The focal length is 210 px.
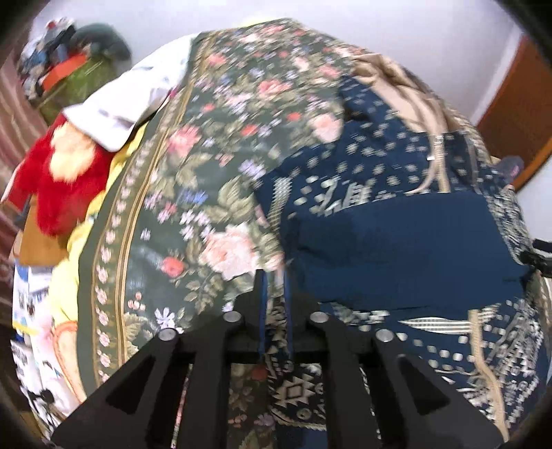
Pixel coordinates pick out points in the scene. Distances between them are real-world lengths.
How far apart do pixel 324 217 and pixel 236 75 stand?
0.343 metres

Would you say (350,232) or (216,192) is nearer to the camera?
(350,232)

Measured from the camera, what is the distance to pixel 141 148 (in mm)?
234

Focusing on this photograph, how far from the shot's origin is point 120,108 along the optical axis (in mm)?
282

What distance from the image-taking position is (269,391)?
0.145 meters

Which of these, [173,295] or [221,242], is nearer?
[173,295]

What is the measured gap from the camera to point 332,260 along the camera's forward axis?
0.573 ft

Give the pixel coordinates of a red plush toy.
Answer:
(59, 180)

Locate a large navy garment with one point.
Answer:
(407, 242)

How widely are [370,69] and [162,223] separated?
1.415 feet

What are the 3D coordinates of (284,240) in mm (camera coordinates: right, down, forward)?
(8, 17, 201)

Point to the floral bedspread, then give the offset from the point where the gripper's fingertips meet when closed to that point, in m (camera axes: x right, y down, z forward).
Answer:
(207,193), offset (-0.073, -0.065, 0.087)

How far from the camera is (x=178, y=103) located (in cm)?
30.1

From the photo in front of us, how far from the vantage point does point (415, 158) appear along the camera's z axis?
0.223 meters

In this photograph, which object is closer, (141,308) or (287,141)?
(141,308)

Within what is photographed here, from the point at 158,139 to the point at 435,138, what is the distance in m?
0.395

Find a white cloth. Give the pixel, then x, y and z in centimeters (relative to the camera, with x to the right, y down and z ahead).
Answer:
[128, 100], at (-29.5, -24.2, 29.2)

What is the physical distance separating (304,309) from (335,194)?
6.37 inches

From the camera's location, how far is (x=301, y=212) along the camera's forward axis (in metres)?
0.204

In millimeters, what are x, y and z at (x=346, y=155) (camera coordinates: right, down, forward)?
(84, -80, 236)

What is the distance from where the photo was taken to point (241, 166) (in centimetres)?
24.1
